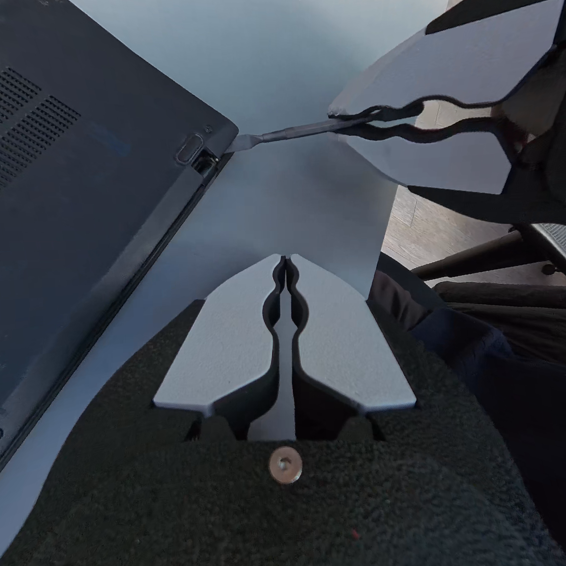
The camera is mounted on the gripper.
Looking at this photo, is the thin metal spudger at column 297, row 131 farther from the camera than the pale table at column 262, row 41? No
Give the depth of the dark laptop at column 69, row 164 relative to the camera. 11.5 cm from the camera.
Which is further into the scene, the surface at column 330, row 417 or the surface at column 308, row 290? The surface at column 308, row 290 is further.
